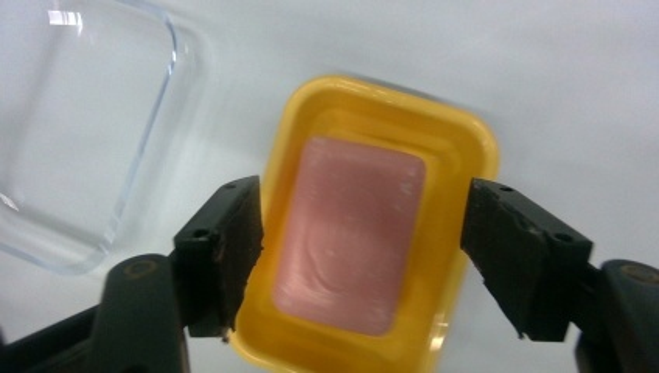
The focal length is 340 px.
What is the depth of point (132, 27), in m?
0.184
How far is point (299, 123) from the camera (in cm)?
14.7
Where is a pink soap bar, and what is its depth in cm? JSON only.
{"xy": [358, 190], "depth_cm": 13.4}
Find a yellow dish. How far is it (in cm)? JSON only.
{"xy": [342, 108], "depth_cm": 15.3}
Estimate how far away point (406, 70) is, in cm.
17.4
